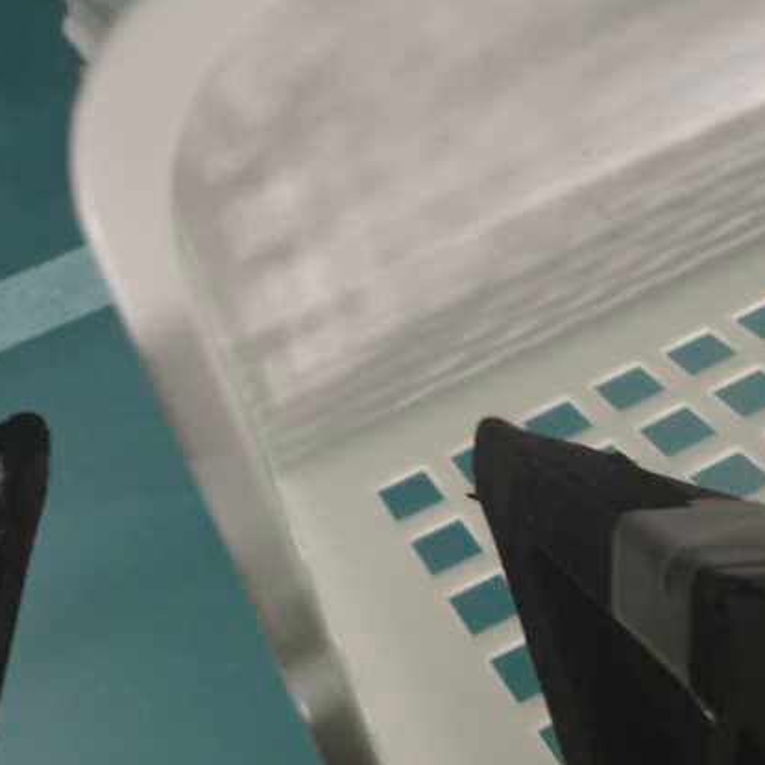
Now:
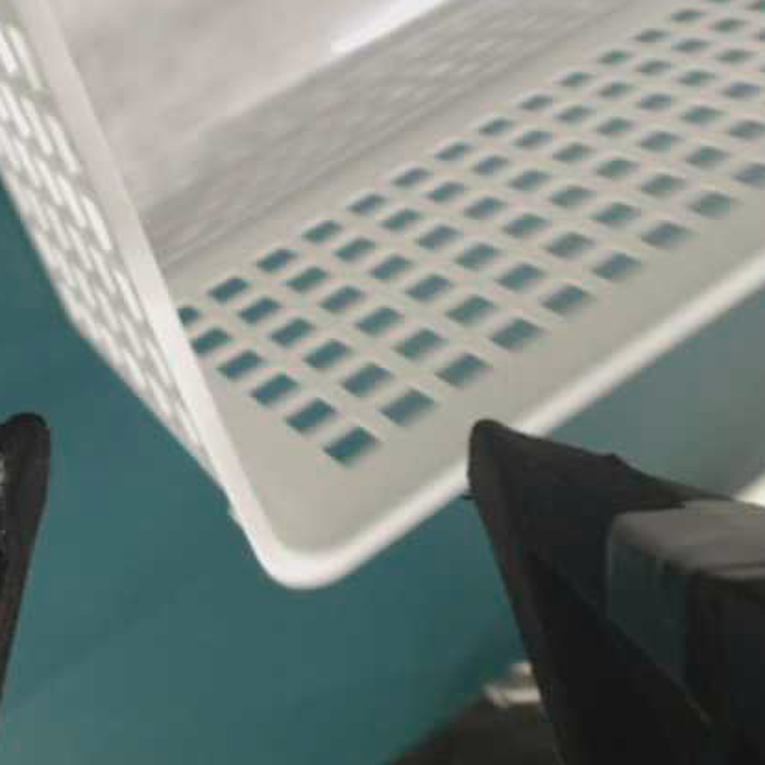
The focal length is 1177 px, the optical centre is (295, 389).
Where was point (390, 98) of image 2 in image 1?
[758, 190]
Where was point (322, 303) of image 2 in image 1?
hidden
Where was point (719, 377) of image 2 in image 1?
out of view
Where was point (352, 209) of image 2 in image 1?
[681, 357]
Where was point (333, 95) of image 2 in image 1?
[675, 183]
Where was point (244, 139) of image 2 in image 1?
[538, 241]
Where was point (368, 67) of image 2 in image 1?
[733, 146]
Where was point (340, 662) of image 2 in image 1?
out of view
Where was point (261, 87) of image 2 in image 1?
[572, 170]
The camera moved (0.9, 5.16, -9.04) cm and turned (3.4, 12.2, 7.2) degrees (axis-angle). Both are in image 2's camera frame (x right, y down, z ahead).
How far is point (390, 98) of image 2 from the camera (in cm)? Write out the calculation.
In image 1: (758, 190)
Lens distortion: small
With the camera's turn undone = (758, 190) rotated by (-3.4, -12.2, -7.2) degrees = (463, 233)
Parallax in y = 233 - 98 = 135 px
Pixels from centre = 233 - 389 = -156 px
Depth = (focal length * move down - pixels from centre * move ahead) / parallax = (1177 * 5.16 - (-156) * (-9.04)) / 135 = (6073.32 - 1410.24) / 135 = 4663.08 / 135 = 34.5 cm
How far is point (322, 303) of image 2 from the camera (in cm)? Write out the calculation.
In image 1: hidden, so can't triangulate
Depth by eye ~ 29.9 cm
